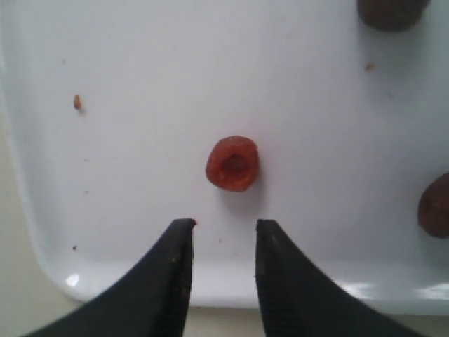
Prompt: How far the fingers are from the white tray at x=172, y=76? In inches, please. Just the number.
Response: 3.4

